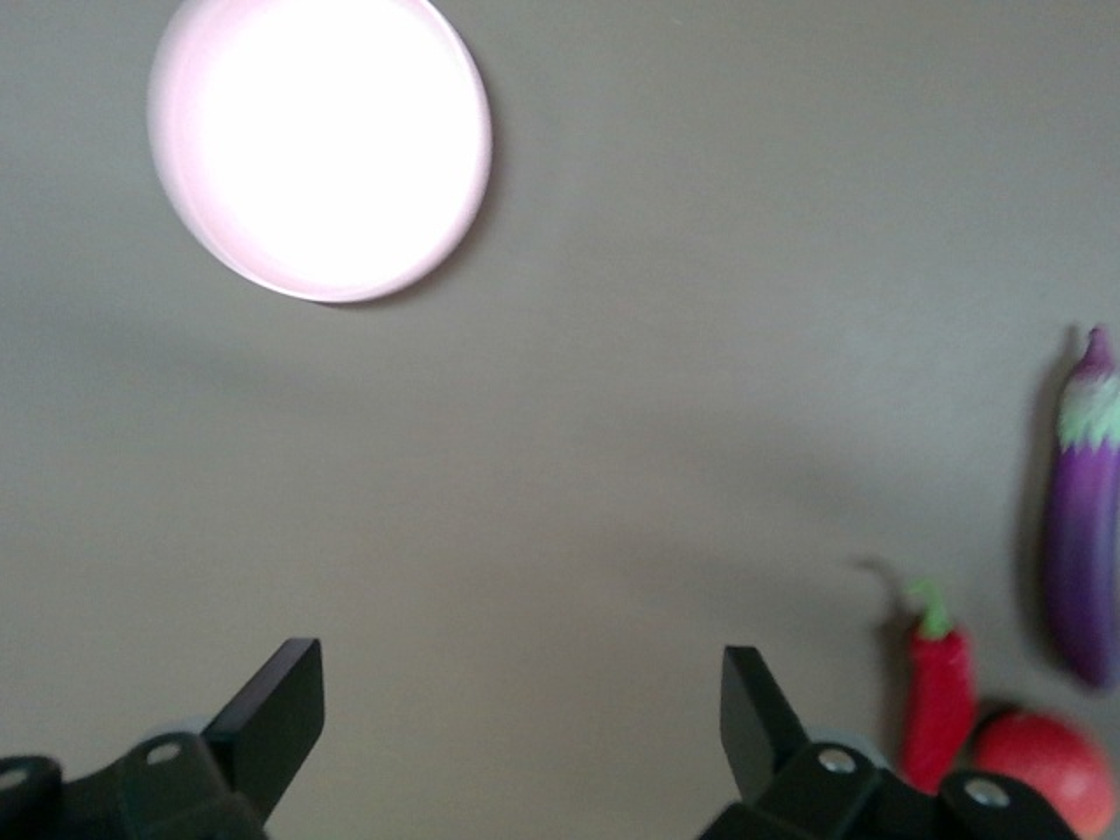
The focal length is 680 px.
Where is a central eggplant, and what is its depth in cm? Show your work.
Position in the image: (1084, 527)
Endpoints: (1079, 361), (1079, 678)
Apparent size = 678 - 361 = 317 px
True size: about 22.0 cm
Depth = focal length * true size / apparent size = 680 * 22.0 / 317 = 47.2 cm
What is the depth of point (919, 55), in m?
0.415
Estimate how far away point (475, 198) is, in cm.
41.3
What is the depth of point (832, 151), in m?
0.425
